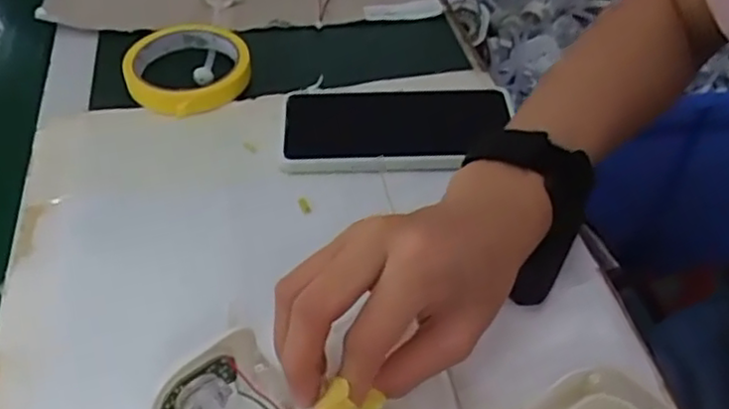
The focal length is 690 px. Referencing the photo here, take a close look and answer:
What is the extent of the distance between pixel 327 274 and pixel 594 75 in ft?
0.749

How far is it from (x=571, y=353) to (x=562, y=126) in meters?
0.133

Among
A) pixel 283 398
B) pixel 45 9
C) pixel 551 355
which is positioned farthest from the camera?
pixel 45 9

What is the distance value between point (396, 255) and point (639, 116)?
8.51 inches

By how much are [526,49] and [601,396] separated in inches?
18.83

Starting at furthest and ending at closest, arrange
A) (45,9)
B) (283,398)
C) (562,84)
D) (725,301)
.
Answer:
(45,9) > (725,301) > (562,84) > (283,398)

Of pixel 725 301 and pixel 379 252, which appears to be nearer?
pixel 379 252

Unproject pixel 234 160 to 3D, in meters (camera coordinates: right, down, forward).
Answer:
(-0.088, -0.030, 0.472)

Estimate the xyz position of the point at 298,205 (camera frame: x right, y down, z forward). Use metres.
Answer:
(-0.043, 0.001, 0.445)

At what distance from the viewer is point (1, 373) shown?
358 mm

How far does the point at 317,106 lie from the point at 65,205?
18.3 centimetres

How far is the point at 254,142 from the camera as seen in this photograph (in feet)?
1.582

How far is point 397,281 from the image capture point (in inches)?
10.74

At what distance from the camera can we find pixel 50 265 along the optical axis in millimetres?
407

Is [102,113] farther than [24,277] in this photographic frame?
Yes

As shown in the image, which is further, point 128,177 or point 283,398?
point 128,177

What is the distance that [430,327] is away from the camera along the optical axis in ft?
0.974

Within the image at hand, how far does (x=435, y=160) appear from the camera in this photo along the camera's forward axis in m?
0.459

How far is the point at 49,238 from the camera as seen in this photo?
1.374 ft

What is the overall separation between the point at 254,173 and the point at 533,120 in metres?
0.183

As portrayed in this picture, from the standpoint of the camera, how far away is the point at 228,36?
556 millimetres

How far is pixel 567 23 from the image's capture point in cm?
72.9

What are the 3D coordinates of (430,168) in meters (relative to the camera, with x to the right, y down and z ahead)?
(0.044, -0.024, 0.460)
